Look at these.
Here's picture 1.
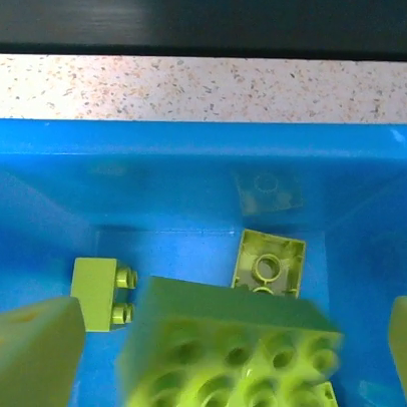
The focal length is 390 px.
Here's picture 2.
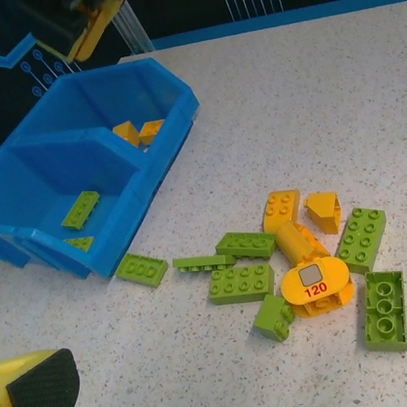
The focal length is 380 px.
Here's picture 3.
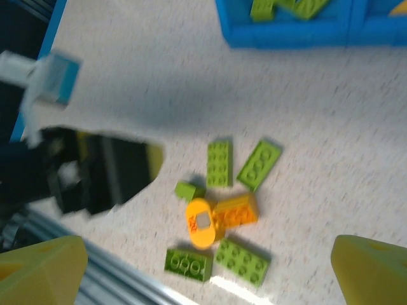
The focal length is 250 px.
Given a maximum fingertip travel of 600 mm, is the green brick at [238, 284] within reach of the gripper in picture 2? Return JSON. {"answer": true}
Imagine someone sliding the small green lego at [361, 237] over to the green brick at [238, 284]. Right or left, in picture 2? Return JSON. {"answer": "left"}
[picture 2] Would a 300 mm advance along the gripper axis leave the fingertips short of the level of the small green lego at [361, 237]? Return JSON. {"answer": false}
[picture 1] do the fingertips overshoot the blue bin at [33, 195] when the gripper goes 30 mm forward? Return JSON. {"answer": false}
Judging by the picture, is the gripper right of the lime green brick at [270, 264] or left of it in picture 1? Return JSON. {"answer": "left"}
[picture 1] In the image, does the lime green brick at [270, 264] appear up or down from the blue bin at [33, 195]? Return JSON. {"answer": "down"}
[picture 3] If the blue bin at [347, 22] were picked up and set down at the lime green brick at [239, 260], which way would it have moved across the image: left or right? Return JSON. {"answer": "left"}
